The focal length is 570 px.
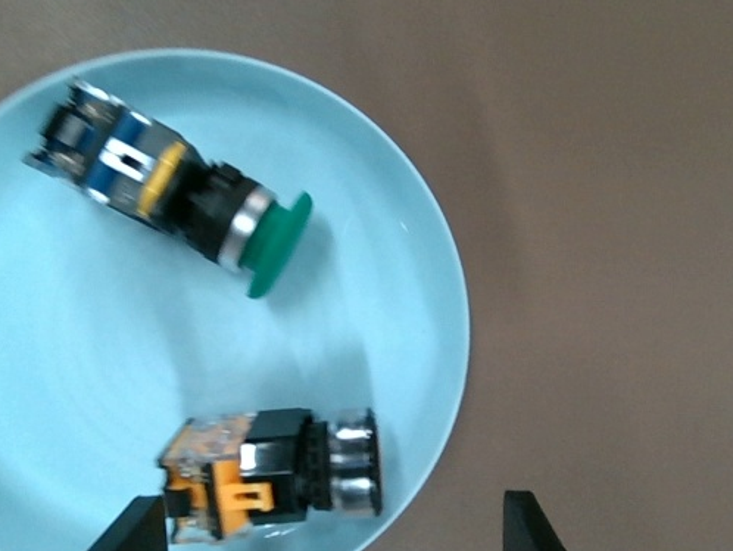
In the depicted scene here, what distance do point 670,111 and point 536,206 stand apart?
67 millimetres

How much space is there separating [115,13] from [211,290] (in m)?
0.101

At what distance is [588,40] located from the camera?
21.9 centimetres

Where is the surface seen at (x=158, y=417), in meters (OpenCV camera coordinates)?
(-0.073, 0.050, 0.199)

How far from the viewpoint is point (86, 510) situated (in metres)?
0.195

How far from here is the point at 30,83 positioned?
196 millimetres

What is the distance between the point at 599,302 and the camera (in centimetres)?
22.0

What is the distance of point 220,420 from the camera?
0.193 m

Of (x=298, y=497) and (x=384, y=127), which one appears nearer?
(x=298, y=497)

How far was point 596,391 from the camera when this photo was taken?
0.220 m

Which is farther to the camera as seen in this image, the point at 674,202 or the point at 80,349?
the point at 674,202

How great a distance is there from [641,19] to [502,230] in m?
0.100

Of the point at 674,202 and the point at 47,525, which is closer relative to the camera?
the point at 47,525

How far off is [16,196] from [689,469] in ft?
0.887

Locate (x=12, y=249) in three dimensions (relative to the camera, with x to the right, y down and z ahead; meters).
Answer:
(-0.119, -0.009, 0.193)

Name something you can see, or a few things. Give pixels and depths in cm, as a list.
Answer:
- orange switch (270, 473): 16.8 cm

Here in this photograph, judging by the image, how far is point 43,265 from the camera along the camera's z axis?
0.194 meters

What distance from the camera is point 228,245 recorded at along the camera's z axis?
174 millimetres
